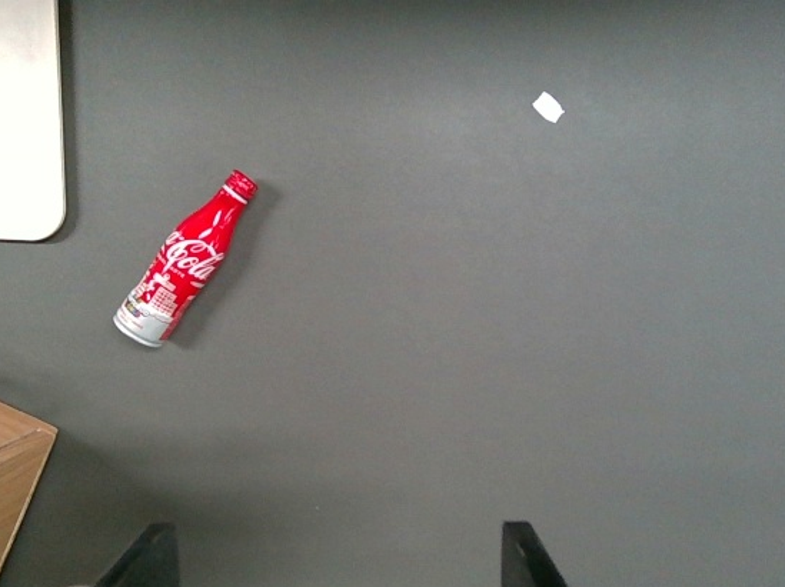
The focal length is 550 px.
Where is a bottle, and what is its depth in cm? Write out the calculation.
Position in the image: (192, 253)
Opposite edges: (132, 337), (246, 177)
Apparent size = √((246 − 132)² + (337 − 177)²) = 196 px
Actual size ≈ 18.9 cm
Distance = focal length × actual size / apparent size = 550 × 18.9 / 196 = 53.0 cm
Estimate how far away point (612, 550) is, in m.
0.602
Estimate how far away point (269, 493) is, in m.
0.589
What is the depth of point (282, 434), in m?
0.581
